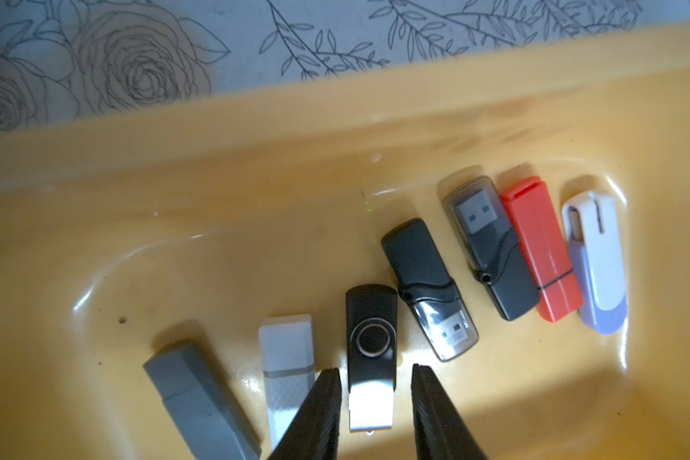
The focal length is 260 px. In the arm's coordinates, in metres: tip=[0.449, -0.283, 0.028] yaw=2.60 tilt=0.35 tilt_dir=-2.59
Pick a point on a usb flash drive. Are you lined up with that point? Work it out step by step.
Usb flash drive: pixel (473, 206)
Where the gripper would land: (370, 375)
Error right in the picture ≈ 0.039 m
Error up in the picture ≈ 0.058 m
Picture right, in the arm's axes = (cos(yaw), sin(yaw)) = (cos(2.60), sin(2.60)) = (-0.857, 0.516)
Picture up, in the arm's axes = (-sin(yaw), cos(yaw)) = (-0.516, -0.857)
Move = error right × picture right + error up × picture up = 0.039 × (-0.857, 0.516) + 0.058 × (-0.516, -0.857) = (-0.063, -0.030) m
Target = tip + move = (0.449, -0.283) + (-0.063, -0.030) = (0.386, -0.313) m
Distance to move = √((-0.063)² + (-0.030)²) = 0.070 m
Lined up (within 0.02 m)? 0.070 ≥ 0.02, so no
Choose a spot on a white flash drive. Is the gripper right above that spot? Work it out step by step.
White flash drive: pixel (588, 209)
Where the gripper would land: (370, 375)
Error right in the picture ≈ 0.087 m
Error up in the picture ≈ 0.056 m
Picture right, in the arm's axes = (cos(yaw), sin(yaw)) = (cos(2.60), sin(2.60)) = (-0.857, 0.516)
Picture up, in the arm's axes = (-sin(yaw), cos(yaw)) = (-0.516, -0.857)
Move = error right × picture right + error up × picture up = 0.087 × (-0.857, 0.516) + 0.056 × (-0.516, -0.857) = (-0.103, -0.003) m
Target = tip + move = (0.449, -0.283) + (-0.103, -0.003) = (0.346, -0.286) m
Distance to move = √((-0.103)² + (-0.003)²) = 0.103 m
Lined up (within 0.02 m)? 0.103 ≥ 0.02, so no
